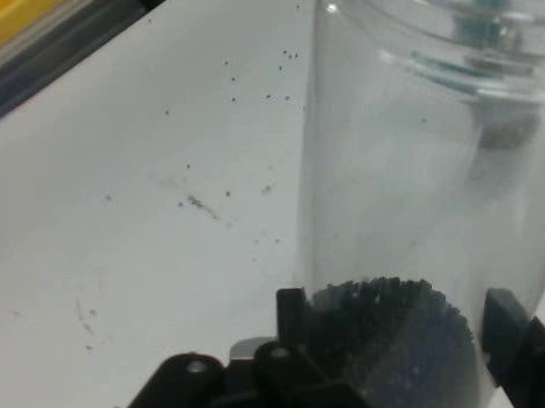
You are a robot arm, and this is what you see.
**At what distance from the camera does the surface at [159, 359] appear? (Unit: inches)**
about 18.0 inches

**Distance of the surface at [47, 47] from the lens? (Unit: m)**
about 0.897 meters

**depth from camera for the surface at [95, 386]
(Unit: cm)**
about 47.1 centimeters

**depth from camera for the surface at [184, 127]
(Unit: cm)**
about 57.8 centimeters

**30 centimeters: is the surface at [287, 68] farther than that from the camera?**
yep

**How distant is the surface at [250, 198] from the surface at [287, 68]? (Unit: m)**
about 0.124 meters

